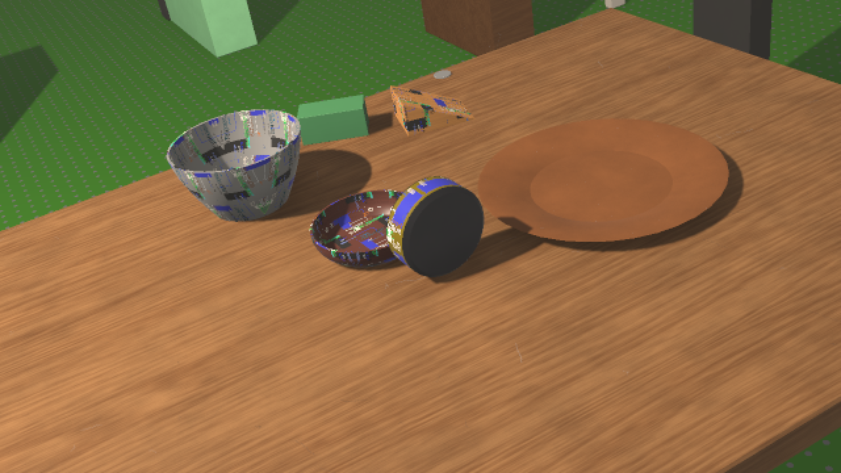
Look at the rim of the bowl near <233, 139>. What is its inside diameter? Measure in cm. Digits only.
13
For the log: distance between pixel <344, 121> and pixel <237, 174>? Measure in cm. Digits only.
21
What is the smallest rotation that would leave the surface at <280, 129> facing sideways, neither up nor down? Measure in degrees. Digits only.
17
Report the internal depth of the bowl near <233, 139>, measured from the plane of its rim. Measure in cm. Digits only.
7
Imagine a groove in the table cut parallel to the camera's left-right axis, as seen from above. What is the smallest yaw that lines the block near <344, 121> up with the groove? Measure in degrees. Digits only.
2
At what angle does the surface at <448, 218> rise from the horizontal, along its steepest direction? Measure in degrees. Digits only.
90
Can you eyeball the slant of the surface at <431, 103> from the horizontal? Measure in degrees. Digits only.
26
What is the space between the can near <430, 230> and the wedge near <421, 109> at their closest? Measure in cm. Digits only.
25
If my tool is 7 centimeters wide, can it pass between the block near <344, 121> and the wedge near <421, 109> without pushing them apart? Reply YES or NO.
NO
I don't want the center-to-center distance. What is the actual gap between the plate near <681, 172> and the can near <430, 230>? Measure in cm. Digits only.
3
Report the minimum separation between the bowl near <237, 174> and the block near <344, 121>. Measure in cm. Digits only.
6
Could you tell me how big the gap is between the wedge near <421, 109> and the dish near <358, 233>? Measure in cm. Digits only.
17
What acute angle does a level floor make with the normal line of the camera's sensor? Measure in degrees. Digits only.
32
